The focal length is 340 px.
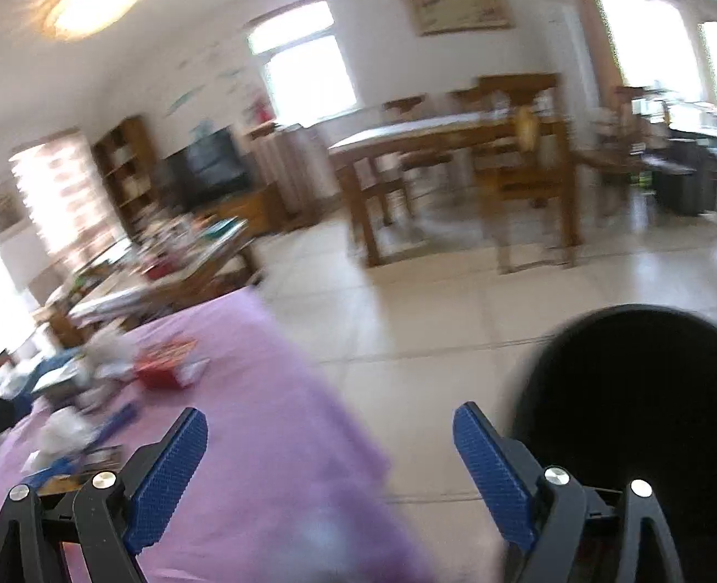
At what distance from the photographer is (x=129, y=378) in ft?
1.17

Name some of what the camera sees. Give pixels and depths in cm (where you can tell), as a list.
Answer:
- TV (208, 172): 325.6 cm
- red box (167, 370): 31.4 cm
- bin (650, 447)
- tiled floor (420, 309): 158.7 cm

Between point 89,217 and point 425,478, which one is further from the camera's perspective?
point 89,217

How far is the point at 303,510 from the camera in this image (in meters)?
0.18

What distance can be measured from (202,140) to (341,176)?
2.19m

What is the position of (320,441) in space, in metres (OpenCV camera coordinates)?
(-0.026, 0.109, 0.228)

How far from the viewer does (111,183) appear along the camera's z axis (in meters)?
3.35

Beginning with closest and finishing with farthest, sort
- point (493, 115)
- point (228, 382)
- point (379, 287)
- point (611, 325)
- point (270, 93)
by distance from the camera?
1. point (611, 325)
2. point (228, 382)
3. point (493, 115)
4. point (379, 287)
5. point (270, 93)

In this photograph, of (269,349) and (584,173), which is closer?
(269,349)

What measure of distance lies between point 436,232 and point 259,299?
1.30m

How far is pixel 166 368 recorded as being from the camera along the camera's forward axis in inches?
12.38

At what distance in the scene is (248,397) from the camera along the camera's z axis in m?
0.28

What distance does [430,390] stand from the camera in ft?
3.77

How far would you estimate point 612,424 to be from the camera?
0.23 m

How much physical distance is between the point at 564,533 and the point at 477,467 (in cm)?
4.3

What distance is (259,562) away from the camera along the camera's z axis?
0.483ft

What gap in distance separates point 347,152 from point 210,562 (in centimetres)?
190.0

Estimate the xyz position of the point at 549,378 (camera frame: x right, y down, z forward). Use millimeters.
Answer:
(149, 63, 225)
